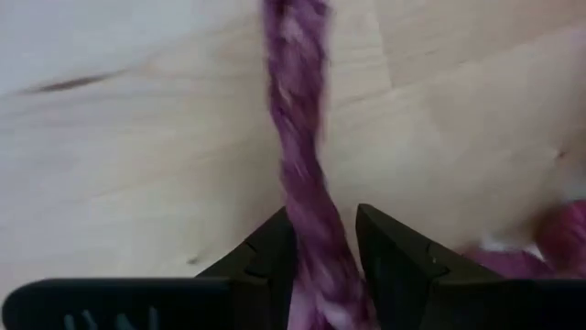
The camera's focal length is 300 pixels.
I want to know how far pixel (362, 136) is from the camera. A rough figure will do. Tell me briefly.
Close to 15 centimetres.
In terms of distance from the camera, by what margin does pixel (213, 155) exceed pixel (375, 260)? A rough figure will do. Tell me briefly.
Approximately 5 centimetres.
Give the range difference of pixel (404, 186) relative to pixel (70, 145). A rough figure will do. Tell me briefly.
Something like 4 centimetres.
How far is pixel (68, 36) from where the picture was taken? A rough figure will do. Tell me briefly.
About 11 centimetres from the camera.
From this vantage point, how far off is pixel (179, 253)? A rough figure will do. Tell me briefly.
Close to 15 centimetres.
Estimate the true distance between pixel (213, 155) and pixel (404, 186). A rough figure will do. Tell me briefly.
About 10 centimetres, straight-line.
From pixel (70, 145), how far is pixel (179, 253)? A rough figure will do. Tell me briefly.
7 centimetres
